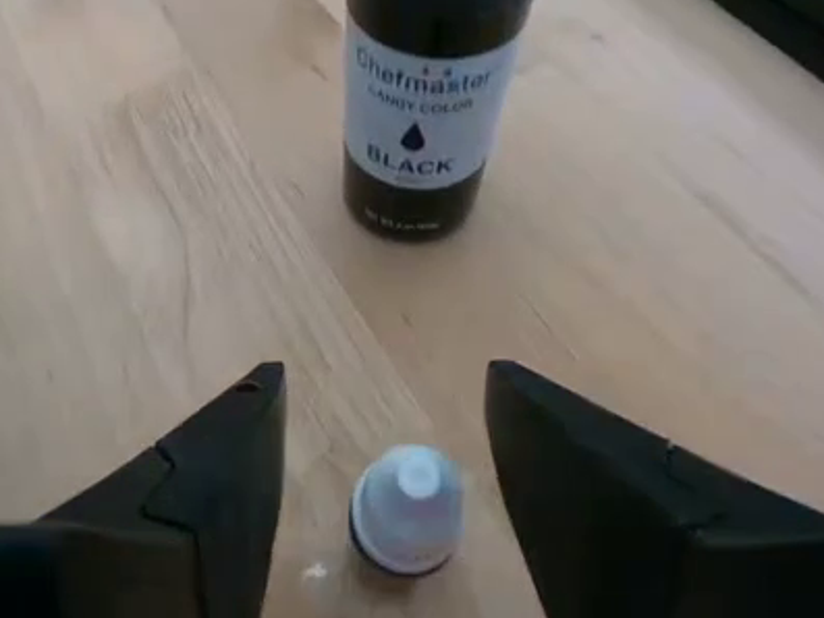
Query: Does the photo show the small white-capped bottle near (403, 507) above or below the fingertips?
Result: Below.
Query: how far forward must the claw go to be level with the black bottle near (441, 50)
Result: 1.1 inches.
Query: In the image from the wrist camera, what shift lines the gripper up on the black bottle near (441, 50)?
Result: Right: 0.4 inches / up: 2.0 inches.
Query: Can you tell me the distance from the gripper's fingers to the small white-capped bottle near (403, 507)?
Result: 0.9 inches.
